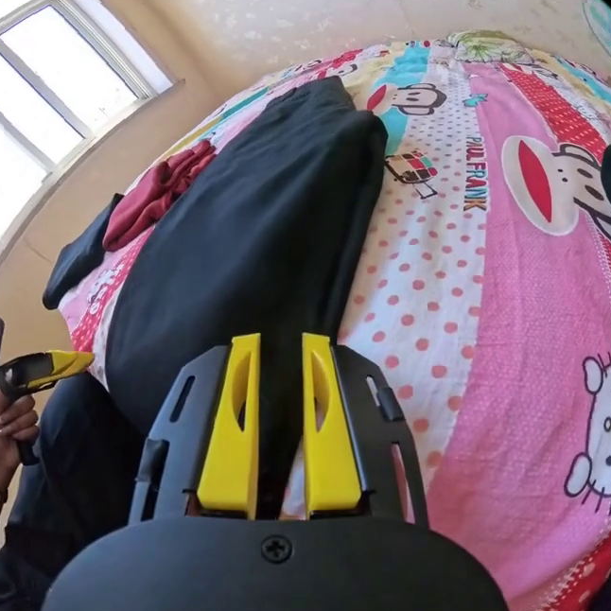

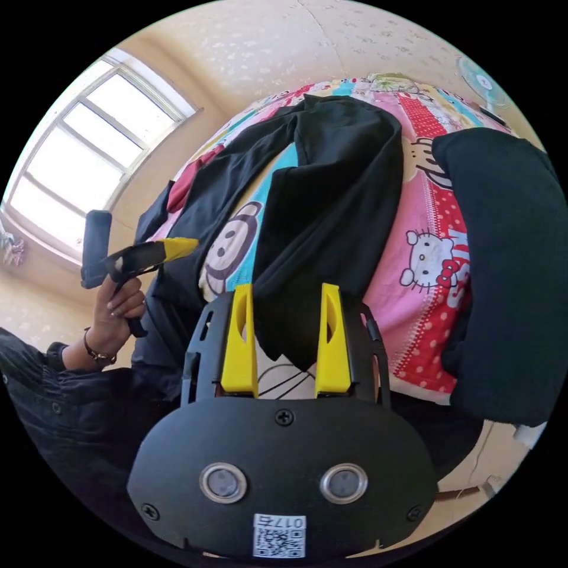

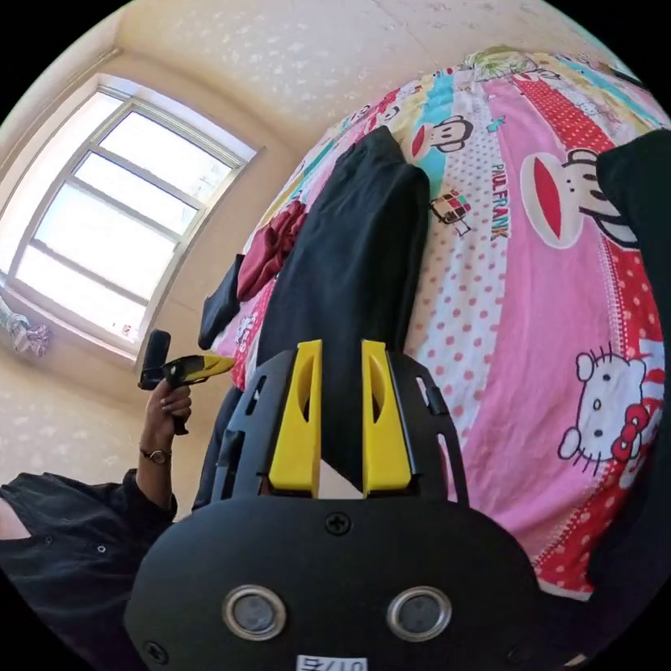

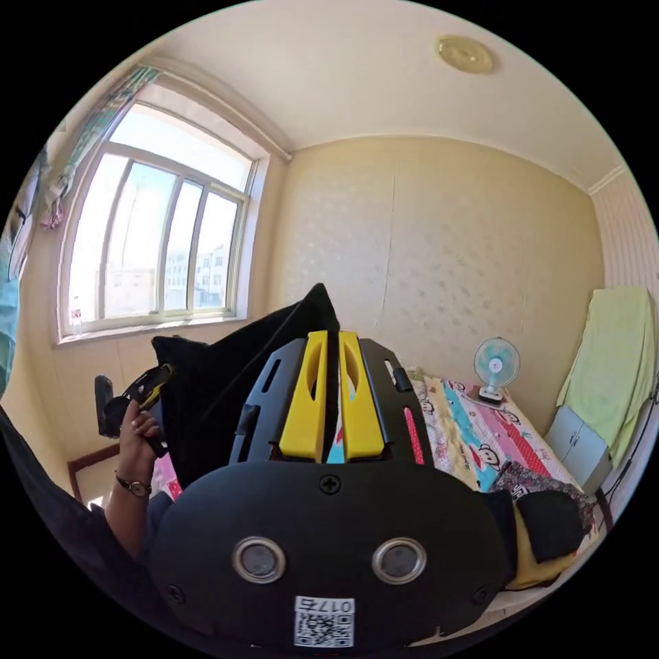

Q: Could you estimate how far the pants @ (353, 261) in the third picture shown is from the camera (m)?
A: 0.327
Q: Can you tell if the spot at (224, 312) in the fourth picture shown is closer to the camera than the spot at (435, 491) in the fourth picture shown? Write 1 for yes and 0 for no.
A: 0
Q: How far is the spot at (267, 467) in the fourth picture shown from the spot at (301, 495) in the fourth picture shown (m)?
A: 0.013
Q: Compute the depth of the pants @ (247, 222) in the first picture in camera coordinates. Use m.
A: 0.276
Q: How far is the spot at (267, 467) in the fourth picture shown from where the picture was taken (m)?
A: 0.048
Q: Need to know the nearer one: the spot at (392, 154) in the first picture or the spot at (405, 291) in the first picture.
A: spot at (405, 291) in the first picture
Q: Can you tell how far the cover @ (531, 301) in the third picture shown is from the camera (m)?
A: 0.161
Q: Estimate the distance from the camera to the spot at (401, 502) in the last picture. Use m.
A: 0.039
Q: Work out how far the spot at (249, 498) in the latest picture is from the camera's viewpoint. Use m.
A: 0.039
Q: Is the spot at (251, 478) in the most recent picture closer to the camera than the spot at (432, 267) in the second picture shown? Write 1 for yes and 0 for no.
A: 1
